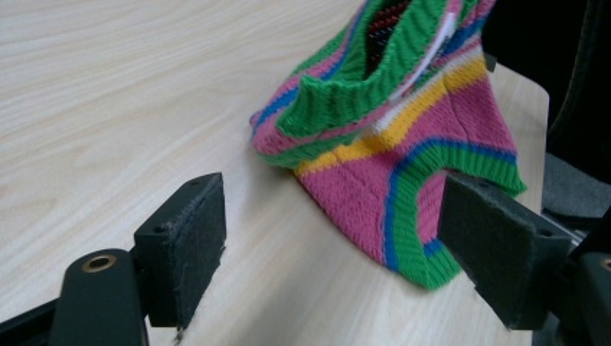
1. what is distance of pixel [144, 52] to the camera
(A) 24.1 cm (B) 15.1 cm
(A) 24.1 cm
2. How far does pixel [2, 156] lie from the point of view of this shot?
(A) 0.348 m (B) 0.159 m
(B) 0.159 m
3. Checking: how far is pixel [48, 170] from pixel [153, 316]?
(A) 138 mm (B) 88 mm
(A) 138 mm
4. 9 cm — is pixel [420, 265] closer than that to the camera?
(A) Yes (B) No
(B) No
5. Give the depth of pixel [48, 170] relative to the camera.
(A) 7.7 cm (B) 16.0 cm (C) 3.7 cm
(B) 16.0 cm
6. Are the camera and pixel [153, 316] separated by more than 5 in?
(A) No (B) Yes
(A) No
